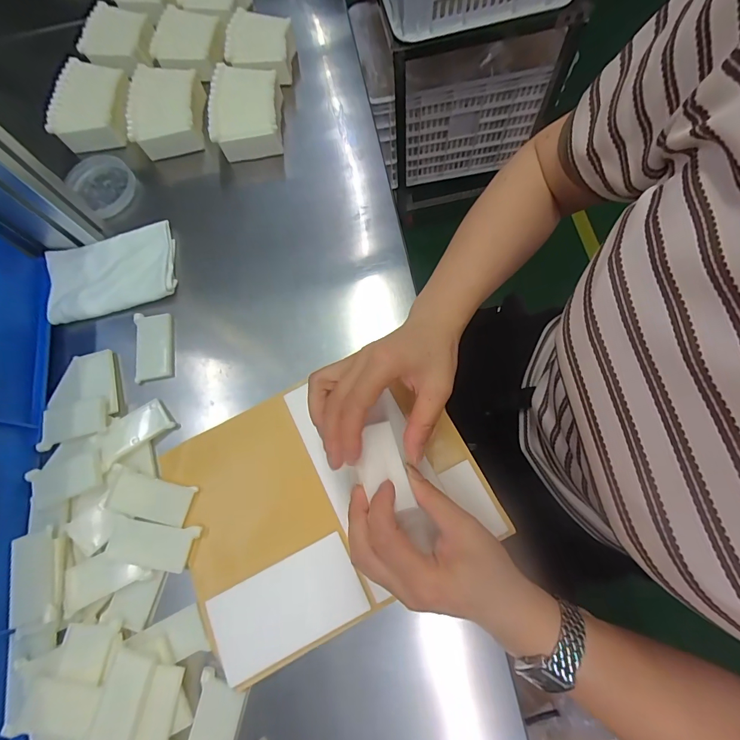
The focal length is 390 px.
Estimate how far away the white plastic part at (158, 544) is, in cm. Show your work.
Endpoints: (109, 539), (190, 550)
Actual size ≈ 7.6 cm
Size in pixels = sqrt((190 - 109)^2 + (550 - 539)^2) = 82 px
Depth = focal length * actual size / size in pixels = 390 * 7.6 / 82 = 36.1 cm
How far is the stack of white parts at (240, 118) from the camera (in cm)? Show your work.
Endpoints: (245, 68), (245, 161)
Actual size ≈ 11.9 cm
Size in pixels = 161 - 68 = 93 px
Depth = focal length * actual size / size in pixels = 390 * 11.9 / 93 = 49.9 cm
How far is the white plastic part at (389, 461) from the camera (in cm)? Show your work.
Endpoints: (367, 425), (397, 511)
Actual size ≈ 7.1 cm
Size in pixels = sqrt((397 - 367)^2 + (511 - 425)^2) = 91 px
Depth = focal length * actual size / size in pixels = 390 * 7.1 / 91 = 30.4 cm
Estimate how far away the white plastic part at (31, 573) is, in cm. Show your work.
Endpoints: (33, 533), (31, 625)
Actual size ≈ 8.1 cm
Size in pixels = sqrt((33 - 31)^2 + (625 - 533)^2) = 92 px
Depth = focal length * actual size / size in pixels = 390 * 8.1 / 92 = 34.3 cm
